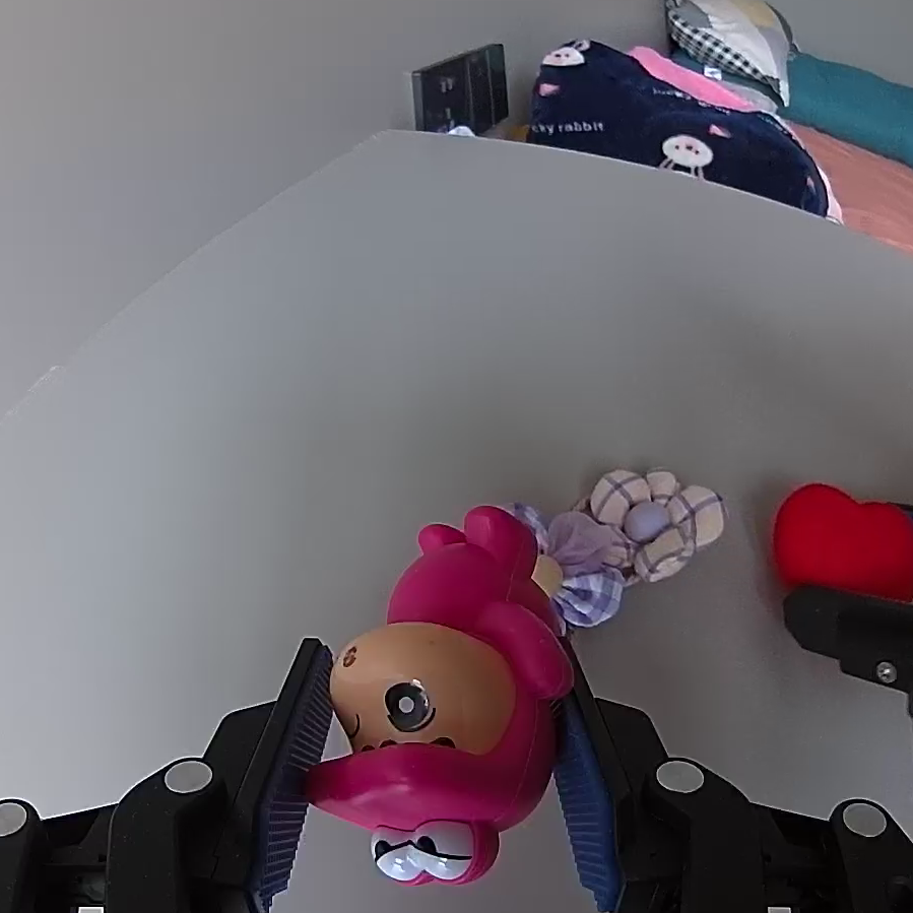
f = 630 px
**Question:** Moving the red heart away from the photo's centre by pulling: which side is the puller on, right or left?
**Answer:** right

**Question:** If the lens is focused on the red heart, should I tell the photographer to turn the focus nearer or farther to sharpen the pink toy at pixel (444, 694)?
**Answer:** nearer

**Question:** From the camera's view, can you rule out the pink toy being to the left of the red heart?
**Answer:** no

